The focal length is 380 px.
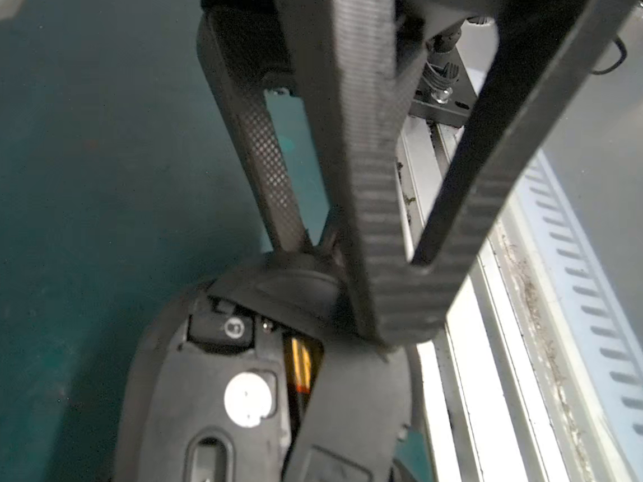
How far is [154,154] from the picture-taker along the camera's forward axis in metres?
0.17

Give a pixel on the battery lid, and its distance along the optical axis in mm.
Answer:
[351,407], 77 mm

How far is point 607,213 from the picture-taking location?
290 mm

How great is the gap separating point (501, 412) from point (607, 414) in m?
0.06

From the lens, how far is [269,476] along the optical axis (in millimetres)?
66

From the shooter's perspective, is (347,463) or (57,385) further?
(57,385)

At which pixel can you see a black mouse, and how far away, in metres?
(205, 407), 0.068 metres

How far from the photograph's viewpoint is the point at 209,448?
0.07 meters

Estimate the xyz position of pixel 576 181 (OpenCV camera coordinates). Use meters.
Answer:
(0.171, -0.037, 0.300)

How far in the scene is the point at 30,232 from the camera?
4.83 inches

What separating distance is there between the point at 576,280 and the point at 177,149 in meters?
0.22

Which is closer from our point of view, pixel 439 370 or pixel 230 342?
pixel 230 342

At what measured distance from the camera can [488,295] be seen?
201 millimetres

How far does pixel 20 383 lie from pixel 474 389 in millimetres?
168

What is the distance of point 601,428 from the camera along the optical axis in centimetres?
18.0

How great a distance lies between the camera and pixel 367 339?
79mm

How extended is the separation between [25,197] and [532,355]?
8.94 inches

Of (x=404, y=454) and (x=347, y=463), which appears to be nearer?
(x=347, y=463)

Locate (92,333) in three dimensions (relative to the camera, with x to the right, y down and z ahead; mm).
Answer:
(-77, 29, 113)
